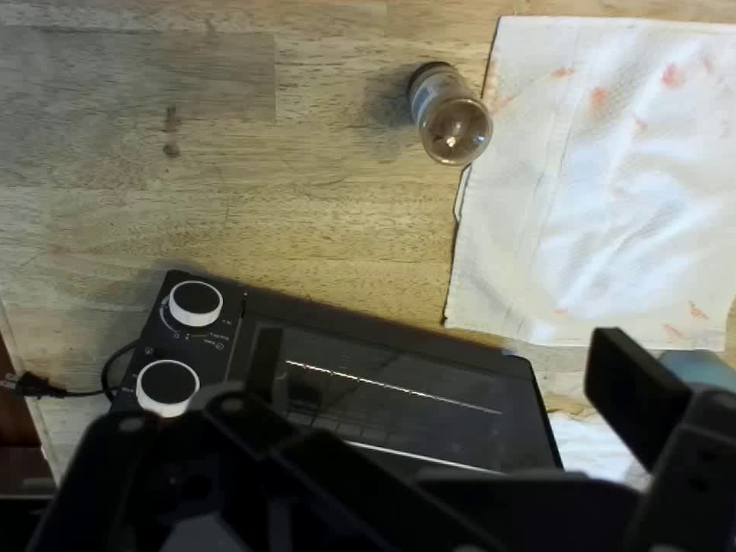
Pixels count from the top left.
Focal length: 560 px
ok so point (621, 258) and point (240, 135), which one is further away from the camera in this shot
Point (621, 258).
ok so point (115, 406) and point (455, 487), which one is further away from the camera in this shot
Point (115, 406).
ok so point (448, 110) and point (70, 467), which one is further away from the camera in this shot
Point (448, 110).
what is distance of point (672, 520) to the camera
About 3.0 inches.
